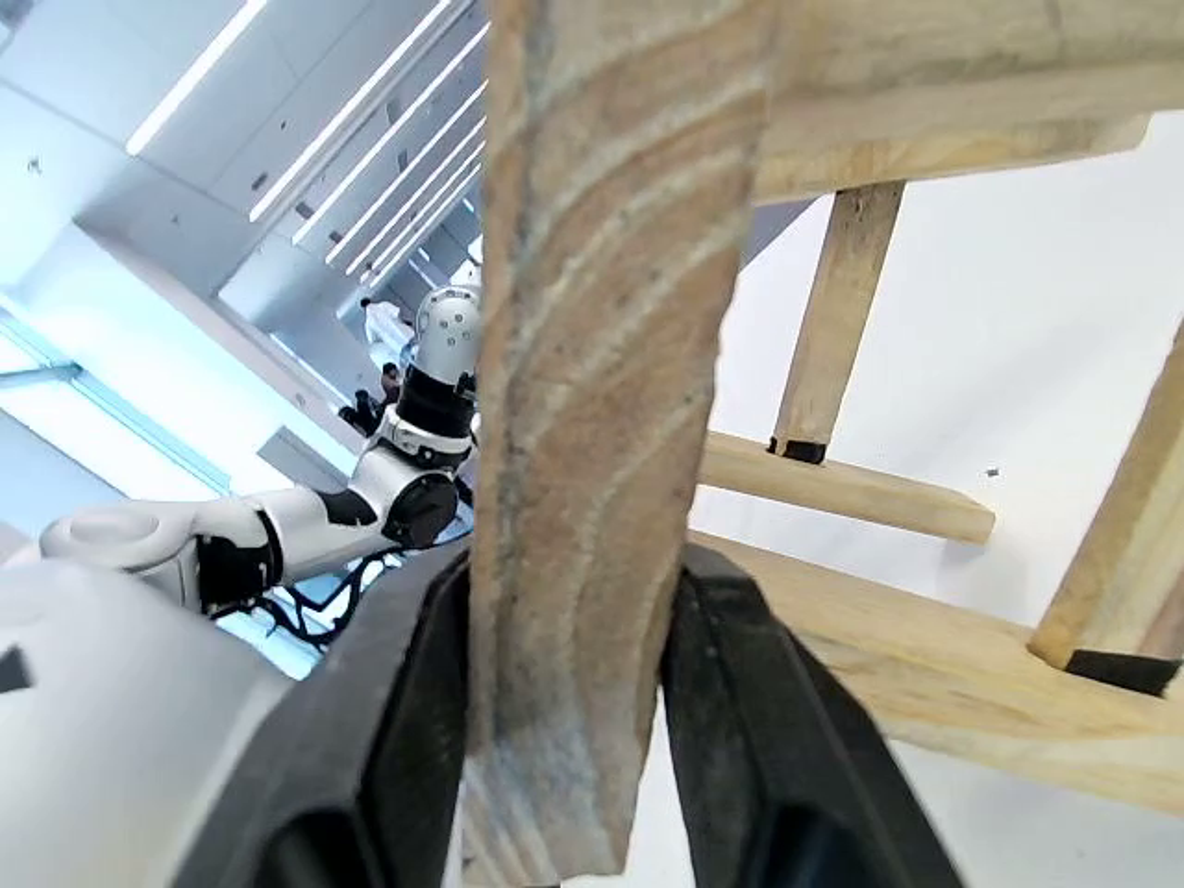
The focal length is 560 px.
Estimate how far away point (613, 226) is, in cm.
6.5
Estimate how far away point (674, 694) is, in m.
0.077
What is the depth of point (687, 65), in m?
0.060
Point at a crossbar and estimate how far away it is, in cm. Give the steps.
Pixel: (844, 485)
Opposite edges: (843, 515), (854, 466)
Apparent size = √((854 - 843)² + (515 - 466)²) = 50 px
True size ≈ 2.1 cm
Distance from the camera = focal length × true size / apparent size = 560 × 2.1 / 50 = 23.5 cm
